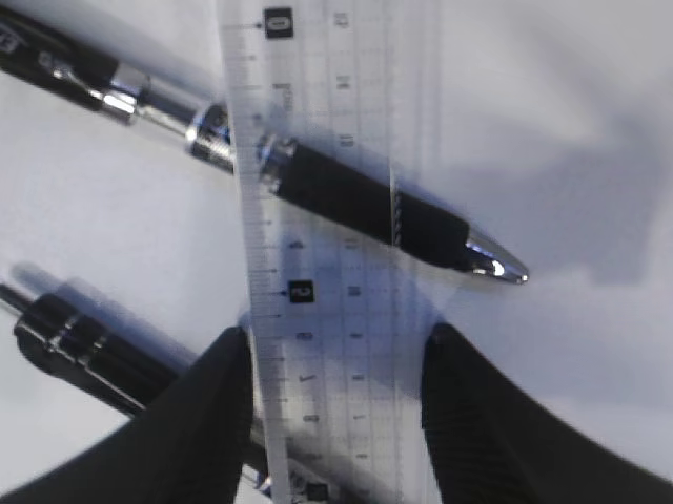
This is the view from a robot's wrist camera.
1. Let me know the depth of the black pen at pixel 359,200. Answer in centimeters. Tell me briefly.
Along the camera's viewing axis, the black pen at pixel 359,200 is 9.9 centimeters out.
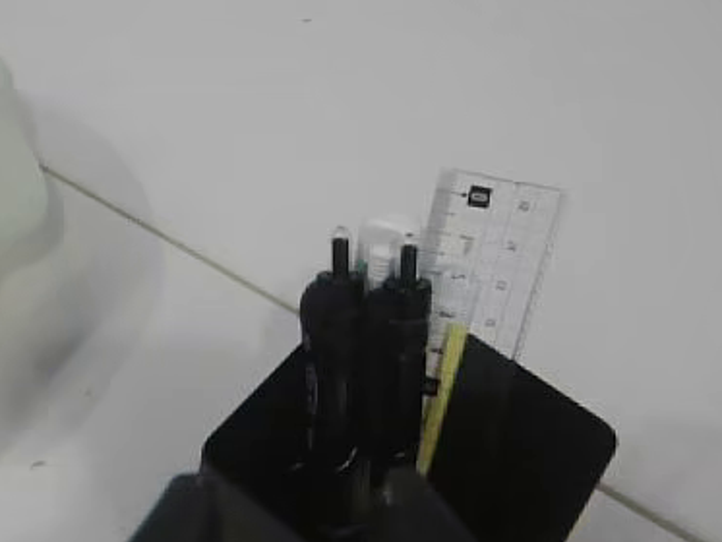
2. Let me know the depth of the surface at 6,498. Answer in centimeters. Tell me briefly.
Along the camera's viewing axis, the surface at 6,498 is 29.4 centimeters out.
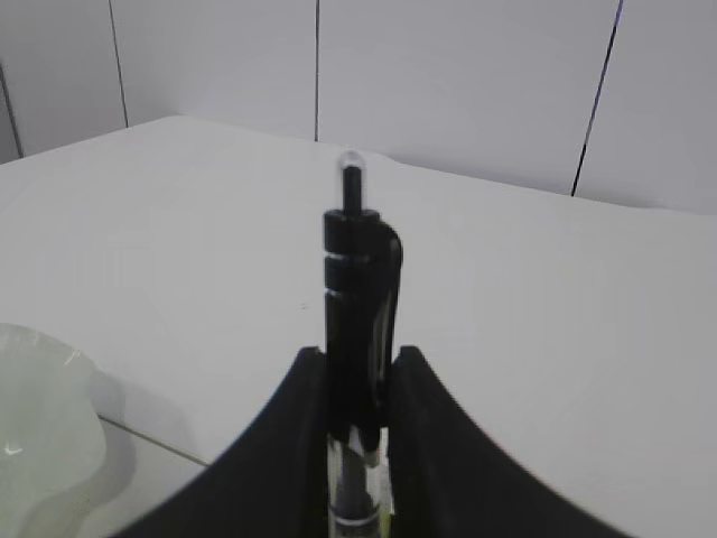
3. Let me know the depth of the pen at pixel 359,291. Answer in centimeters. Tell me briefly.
Along the camera's viewing axis, the pen at pixel 359,291 is 10.6 centimeters out.
